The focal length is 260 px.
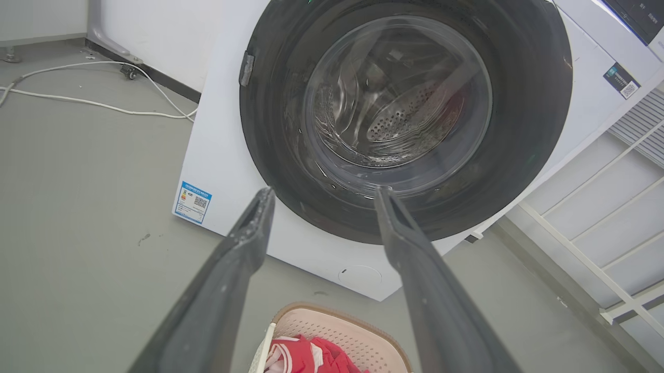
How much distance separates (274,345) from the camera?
43.9cm

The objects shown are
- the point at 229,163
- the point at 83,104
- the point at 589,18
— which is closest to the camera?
the point at 589,18

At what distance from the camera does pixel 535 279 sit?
141.8 cm

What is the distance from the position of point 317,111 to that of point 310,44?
0.121 m

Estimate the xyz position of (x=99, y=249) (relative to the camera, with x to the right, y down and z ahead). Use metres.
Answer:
(-0.489, 0.151, 0.517)

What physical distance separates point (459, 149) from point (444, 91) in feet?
0.354

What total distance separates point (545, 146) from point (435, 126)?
17.2 cm

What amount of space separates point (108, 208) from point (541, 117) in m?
0.889

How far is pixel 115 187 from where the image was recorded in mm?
638

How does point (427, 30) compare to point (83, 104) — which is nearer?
point (427, 30)

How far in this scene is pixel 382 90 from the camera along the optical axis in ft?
1.490

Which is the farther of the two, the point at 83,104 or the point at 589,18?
the point at 83,104

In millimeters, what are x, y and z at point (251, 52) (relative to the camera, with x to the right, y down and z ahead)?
(-117, -187, 371)

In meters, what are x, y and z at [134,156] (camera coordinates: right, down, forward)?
(-0.583, -0.065, 0.738)

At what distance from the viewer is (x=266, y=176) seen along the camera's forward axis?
18.91 inches

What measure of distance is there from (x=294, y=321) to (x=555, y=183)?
1.799 m

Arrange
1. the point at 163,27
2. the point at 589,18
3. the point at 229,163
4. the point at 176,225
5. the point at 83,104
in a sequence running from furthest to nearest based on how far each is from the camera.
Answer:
the point at 163,27, the point at 83,104, the point at 176,225, the point at 229,163, the point at 589,18

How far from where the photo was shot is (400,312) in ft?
2.561

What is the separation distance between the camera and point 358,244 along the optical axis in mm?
609

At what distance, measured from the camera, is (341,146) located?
517 mm

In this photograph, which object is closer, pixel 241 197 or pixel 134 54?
pixel 241 197

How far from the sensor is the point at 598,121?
406 millimetres

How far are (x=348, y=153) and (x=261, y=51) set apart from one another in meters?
0.247
